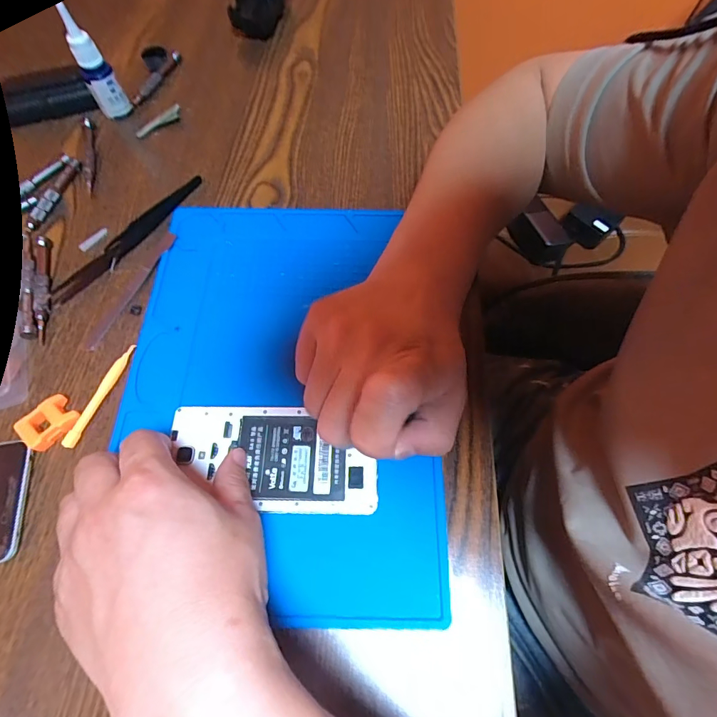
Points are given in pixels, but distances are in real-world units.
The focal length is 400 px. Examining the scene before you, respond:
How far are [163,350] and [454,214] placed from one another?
24.2 cm

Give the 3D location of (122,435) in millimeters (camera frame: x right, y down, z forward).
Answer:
(-167, 54, 283)

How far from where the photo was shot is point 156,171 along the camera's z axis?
1.309 feet

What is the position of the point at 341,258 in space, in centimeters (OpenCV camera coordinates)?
(-1.5, -8.7, 35.0)

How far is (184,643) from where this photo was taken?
0.15 meters

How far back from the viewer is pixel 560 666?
1.189 feet

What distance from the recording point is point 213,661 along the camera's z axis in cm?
15.0

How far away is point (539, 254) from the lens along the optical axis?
70.6 cm

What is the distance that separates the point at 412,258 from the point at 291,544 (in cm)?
19.9

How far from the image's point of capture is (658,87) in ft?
0.80

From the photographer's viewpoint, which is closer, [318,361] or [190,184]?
[318,361]

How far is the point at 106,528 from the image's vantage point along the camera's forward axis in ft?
0.60

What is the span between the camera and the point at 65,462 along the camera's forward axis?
0.28 meters

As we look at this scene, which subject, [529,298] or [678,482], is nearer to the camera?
[678,482]

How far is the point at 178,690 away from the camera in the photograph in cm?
14.4

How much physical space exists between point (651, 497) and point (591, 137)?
0.829ft

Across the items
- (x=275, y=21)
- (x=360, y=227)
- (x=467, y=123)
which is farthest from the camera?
(x=275, y=21)

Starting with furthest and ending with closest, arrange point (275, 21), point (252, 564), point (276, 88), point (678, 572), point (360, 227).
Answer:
point (275, 21) > point (276, 88) > point (360, 227) > point (678, 572) > point (252, 564)

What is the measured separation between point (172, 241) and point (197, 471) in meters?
0.21

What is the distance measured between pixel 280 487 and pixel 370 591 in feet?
0.28

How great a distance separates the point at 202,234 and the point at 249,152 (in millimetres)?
114

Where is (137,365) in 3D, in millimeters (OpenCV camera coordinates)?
(-168, 6, 304)

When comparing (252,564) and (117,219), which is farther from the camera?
(117,219)
